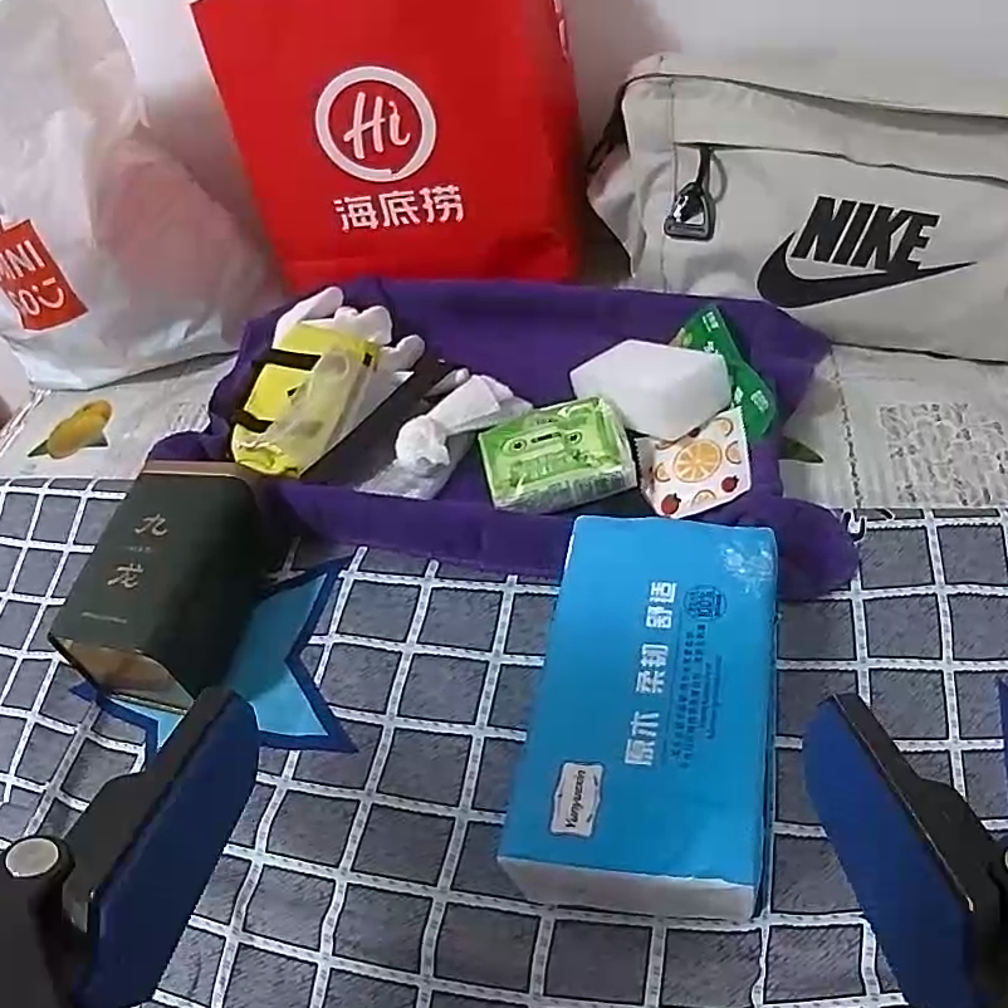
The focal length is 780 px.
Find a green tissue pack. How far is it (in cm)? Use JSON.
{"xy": [554, 454], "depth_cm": 39.8}
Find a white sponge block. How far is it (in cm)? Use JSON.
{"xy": [655, 385], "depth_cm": 40.8}
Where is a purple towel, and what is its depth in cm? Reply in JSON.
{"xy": [542, 322], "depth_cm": 51.8}
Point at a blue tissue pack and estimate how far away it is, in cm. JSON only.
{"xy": [649, 718], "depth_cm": 26.2}
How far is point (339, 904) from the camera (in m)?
0.278
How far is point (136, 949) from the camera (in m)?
0.067
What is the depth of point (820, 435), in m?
0.429
